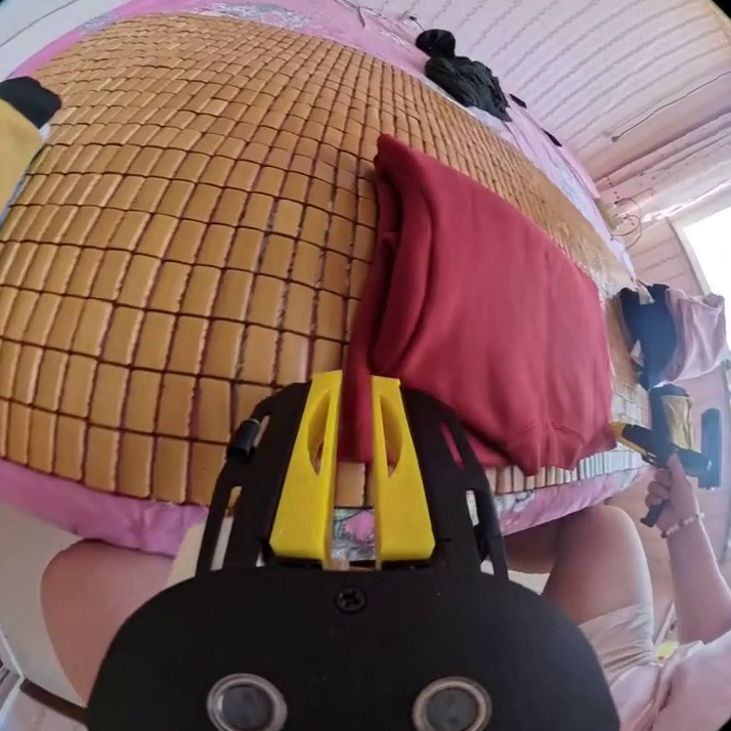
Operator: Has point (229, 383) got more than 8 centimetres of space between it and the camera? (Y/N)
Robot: Y.
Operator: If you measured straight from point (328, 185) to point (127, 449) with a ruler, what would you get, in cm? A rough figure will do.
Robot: 26 centimetres.
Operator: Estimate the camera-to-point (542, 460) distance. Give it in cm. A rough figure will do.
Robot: 25 centimetres.
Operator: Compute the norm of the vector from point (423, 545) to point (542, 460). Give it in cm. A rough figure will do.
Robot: 25 centimetres.
